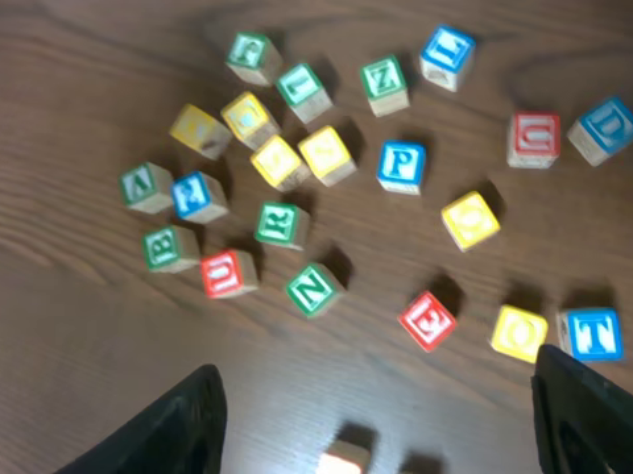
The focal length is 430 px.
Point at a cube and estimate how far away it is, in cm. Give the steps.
Position in the image: (147, 182)
Edges: (120, 188), (169, 188)
Size in the image = 169 - 120 = 49 px
Real size ≈ 3.9 cm
Depth = focal length × real size / size in the image = 430 × 3.9 / 49 = 34.2 cm
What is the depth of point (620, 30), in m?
0.33
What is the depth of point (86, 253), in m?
0.39
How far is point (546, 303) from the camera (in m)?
0.31
